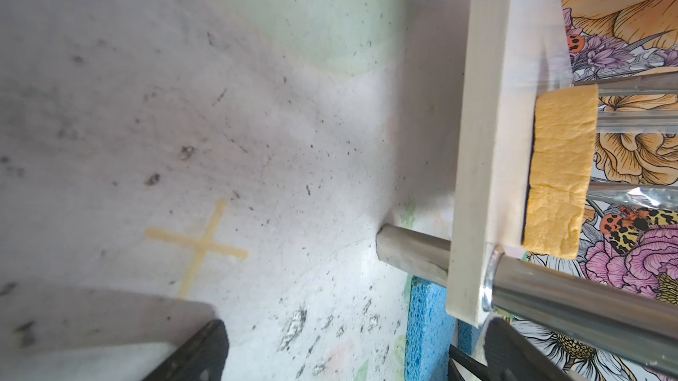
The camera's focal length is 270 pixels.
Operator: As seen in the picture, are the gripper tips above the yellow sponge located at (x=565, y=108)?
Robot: no
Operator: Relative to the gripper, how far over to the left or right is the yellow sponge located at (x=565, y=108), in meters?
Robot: 0.134 meters to the right
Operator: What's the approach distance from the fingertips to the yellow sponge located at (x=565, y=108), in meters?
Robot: 0.109 meters
